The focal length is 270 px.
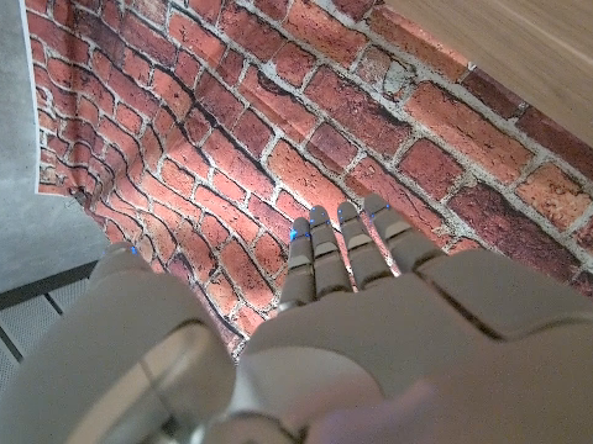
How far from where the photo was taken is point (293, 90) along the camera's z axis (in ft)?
1.706

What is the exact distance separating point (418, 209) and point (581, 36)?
0.243m

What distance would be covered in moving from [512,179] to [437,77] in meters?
0.180

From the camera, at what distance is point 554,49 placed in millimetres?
278

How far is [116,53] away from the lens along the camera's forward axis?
2.441 feet

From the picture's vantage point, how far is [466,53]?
1.352 feet

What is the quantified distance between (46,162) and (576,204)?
130.7 centimetres

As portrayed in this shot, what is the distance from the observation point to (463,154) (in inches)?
16.82

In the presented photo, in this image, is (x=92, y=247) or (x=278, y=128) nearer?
(x=278, y=128)

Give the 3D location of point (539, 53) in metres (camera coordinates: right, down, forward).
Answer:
(0.253, -0.162, 0.299)

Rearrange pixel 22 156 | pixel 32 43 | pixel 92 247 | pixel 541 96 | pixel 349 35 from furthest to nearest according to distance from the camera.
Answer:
pixel 92 247
pixel 22 156
pixel 32 43
pixel 349 35
pixel 541 96

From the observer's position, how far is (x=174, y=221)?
76.0cm

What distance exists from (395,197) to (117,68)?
0.801m

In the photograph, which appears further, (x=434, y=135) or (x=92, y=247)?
(x=92, y=247)

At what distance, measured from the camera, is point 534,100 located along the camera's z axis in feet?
1.278

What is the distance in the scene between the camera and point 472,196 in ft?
1.394

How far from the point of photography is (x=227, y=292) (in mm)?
629

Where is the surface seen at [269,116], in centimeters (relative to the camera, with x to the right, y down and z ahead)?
(-5.2, -18.8, 53.6)

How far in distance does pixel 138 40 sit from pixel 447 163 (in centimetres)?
77.3

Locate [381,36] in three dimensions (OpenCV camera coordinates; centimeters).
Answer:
(14.1, -28.6, 47.2)

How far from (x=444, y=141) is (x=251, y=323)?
0.501 metres

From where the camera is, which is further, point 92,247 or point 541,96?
point 92,247

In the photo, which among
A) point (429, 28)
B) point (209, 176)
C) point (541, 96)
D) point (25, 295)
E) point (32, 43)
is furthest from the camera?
point (25, 295)
